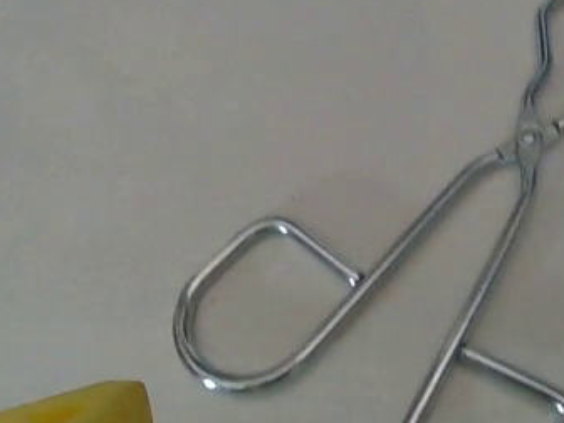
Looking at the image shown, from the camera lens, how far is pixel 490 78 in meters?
0.195

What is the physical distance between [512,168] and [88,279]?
0.395 feet

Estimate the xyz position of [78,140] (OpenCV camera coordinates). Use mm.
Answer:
(-62, -22, 210)

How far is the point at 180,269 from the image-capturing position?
7.26 inches

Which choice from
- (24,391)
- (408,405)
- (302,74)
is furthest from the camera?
(302,74)

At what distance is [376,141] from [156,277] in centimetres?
7.2

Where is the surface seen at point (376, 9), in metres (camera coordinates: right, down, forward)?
(0.032, -0.067, 0.215)

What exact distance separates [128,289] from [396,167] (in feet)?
0.265

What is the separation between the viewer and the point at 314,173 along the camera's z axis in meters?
0.190

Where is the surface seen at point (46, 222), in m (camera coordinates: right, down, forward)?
(-0.067, 0.003, 0.198)

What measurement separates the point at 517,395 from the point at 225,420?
0.070 m

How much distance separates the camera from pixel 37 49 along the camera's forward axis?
23.0cm

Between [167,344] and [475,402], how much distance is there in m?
0.079

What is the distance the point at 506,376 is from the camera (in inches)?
5.96

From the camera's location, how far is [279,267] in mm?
178

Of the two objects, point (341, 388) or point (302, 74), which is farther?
point (302, 74)

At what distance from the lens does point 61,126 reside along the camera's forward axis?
0.701 ft

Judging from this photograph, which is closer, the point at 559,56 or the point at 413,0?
the point at 559,56

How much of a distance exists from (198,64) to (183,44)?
11 mm

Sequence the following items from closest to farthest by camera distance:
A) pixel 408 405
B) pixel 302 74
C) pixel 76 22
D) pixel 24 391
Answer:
pixel 408 405 → pixel 24 391 → pixel 302 74 → pixel 76 22

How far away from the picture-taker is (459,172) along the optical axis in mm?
182

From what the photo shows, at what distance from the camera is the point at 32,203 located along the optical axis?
0.663ft

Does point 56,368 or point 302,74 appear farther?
point 302,74
